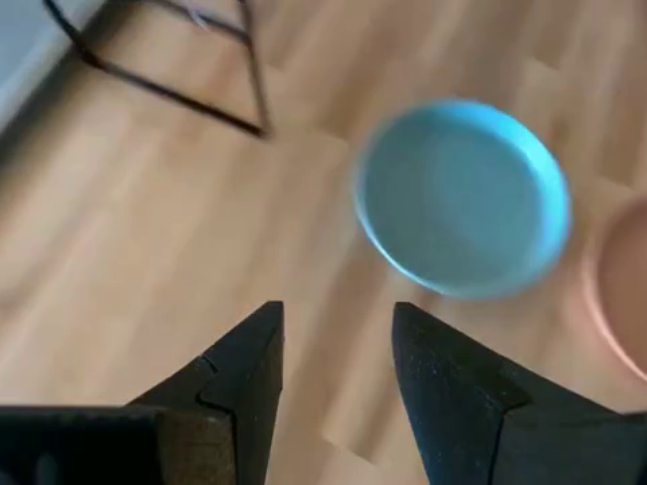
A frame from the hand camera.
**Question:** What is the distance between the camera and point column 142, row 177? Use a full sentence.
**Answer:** Point column 142, row 177 appears at a camera distance of 39.8 cm.

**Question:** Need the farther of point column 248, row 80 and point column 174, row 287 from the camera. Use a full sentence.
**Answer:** Of point column 248, row 80 and point column 174, row 287, the one with the larger depth is point column 248, row 80.

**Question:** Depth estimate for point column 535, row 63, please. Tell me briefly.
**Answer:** Point column 535, row 63 sits 46.6 cm from the camera.

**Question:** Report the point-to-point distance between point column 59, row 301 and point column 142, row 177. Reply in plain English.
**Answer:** Straight-line distance, point column 59, row 301 to point column 142, row 177: 13.0 cm.

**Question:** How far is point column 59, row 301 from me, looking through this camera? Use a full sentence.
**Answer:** From the lens, point column 59, row 301 is about 35.8 cm away.

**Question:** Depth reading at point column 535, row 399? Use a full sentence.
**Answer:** The camera is separated from point column 535, row 399 by 6.2 cm.

